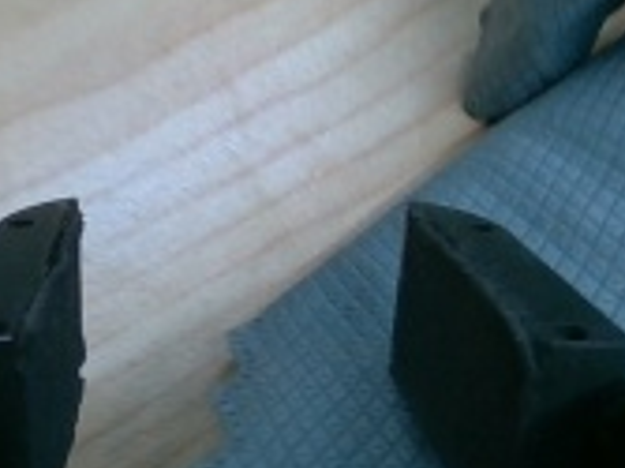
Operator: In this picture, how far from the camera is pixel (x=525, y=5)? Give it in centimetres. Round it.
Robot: Approximately 14 centimetres
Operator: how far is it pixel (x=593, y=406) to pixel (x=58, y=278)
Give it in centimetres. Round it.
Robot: Approximately 5 centimetres
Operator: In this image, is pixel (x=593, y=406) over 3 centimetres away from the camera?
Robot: Yes
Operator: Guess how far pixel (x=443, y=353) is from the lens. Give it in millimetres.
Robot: Approximately 87 millimetres
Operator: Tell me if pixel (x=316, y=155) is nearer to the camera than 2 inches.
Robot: No
